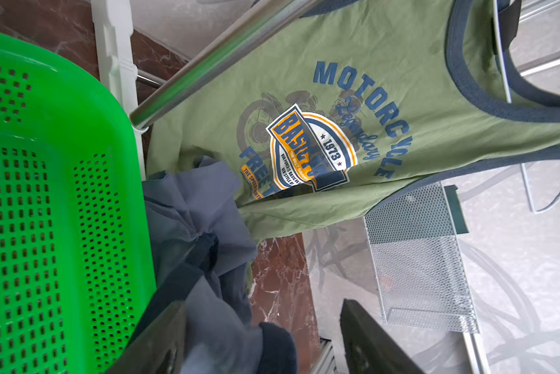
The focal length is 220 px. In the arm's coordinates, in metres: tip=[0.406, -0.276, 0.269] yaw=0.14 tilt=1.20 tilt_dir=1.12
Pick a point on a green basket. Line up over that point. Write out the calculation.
Green basket: pixel (54, 279)
Going straight down, the gripper lands at: (67, 300)
Offset right in the picture ≈ -0.014 m
Offset up in the picture ≈ 0.019 m
Picture right, in the arm's axes = (cos(yaw), sin(yaw)) = (cos(0.14), sin(0.14)) = (0.990, 0.140)
Picture up, in the arm's axes = (-sin(yaw), cos(yaw)) = (-0.140, 0.990)
Move = offset right × picture right + offset up × picture up = -0.014 × (0.990, 0.140) + 0.019 × (-0.140, 0.990) = (-0.017, 0.017) m
Target = tip + move = (0.406, -0.276) + (-0.017, 0.017) = (0.389, -0.259) m
Length of the move = √((-0.017)² + 0.017²) = 0.024 m
Lined up before the move (within 0.02 m)? 0.024 ≥ 0.02, so no
